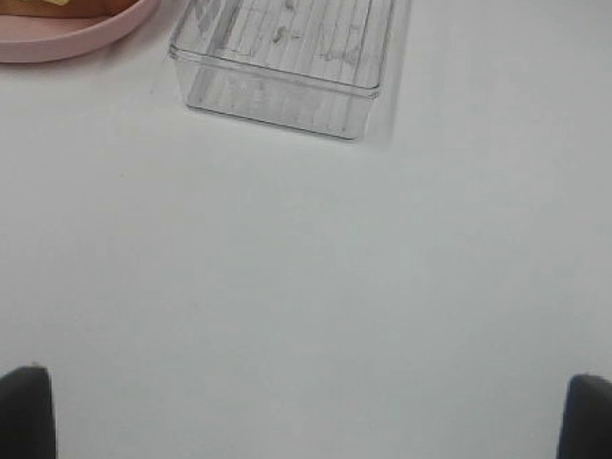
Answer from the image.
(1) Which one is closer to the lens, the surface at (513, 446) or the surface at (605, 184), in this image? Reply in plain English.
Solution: Measured from the camera, the closer of the surface at (513, 446) and the surface at (605, 184) is the surface at (513, 446).
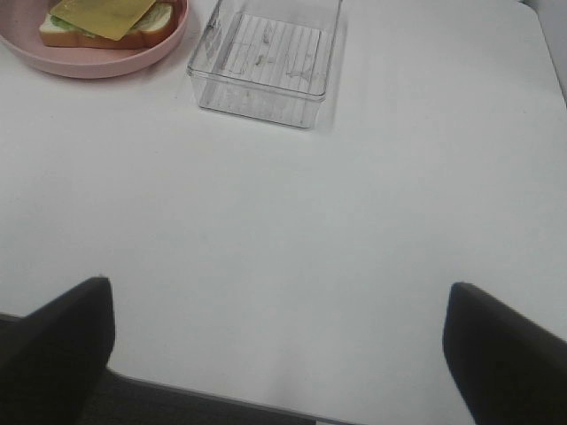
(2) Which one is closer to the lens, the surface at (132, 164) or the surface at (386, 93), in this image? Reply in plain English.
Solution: Measured from the camera, the closer of the surface at (132, 164) and the surface at (386, 93) is the surface at (132, 164).
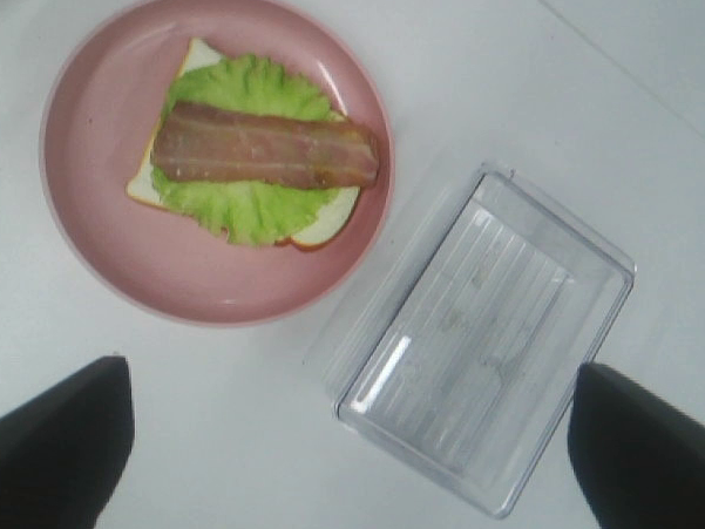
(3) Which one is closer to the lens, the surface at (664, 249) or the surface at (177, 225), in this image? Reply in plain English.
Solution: Measured from the camera, the closer of the surface at (664, 249) and the surface at (177, 225) is the surface at (177, 225).
